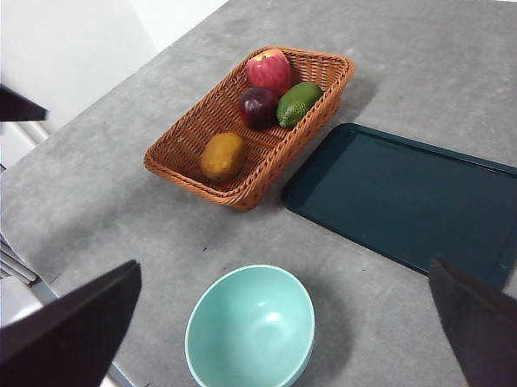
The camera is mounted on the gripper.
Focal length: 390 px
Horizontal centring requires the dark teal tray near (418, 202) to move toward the left.
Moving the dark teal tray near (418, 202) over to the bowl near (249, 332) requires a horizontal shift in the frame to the left.
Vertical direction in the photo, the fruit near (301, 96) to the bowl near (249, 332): down.
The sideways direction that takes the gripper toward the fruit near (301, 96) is right.
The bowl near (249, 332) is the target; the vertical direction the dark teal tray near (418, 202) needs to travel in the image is down.
